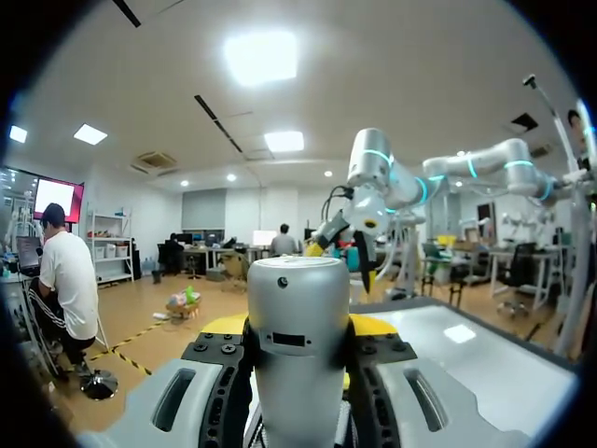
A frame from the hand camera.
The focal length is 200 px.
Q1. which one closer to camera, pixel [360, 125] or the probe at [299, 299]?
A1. The probe at [299, 299]

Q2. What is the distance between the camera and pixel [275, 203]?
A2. 5129 millimetres

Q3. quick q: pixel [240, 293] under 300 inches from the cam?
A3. Yes

